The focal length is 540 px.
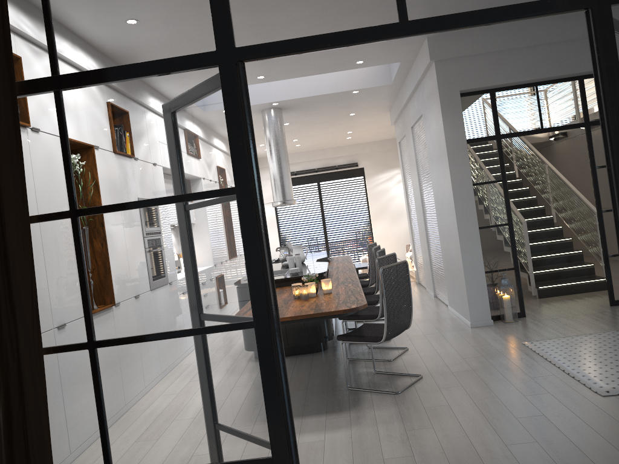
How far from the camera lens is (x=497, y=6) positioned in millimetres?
1979

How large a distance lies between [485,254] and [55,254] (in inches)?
205

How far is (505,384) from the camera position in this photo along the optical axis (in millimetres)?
4141

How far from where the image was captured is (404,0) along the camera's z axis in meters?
2.00

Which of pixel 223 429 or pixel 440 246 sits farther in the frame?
pixel 440 246

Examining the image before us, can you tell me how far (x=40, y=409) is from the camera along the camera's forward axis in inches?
65.1

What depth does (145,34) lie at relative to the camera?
2060 mm

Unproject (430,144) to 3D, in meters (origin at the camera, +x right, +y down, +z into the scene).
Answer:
(1.59, -0.97, 7.06)

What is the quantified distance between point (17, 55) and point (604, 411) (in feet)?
12.4

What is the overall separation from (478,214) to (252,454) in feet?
16.0

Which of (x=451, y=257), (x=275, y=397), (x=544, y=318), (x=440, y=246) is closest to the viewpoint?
(x=275, y=397)

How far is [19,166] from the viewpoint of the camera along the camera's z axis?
1.70 metres

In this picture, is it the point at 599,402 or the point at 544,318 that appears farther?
the point at 544,318

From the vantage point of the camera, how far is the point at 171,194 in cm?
205

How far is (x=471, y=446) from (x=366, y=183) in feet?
38.0

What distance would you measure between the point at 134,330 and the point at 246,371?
1.51ft

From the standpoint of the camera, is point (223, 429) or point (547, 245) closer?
point (223, 429)

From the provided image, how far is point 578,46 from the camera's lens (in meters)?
6.05

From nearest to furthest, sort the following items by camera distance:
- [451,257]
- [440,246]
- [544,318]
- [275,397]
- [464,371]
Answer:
[275,397]
[464,371]
[544,318]
[451,257]
[440,246]

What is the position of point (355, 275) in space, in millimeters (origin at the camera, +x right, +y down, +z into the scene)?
(514, 636, 5952)

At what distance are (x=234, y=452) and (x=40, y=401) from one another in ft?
2.45

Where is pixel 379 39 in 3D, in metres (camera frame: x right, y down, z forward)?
(0.26, -0.67, 2.00)

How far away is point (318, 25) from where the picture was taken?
2025 mm
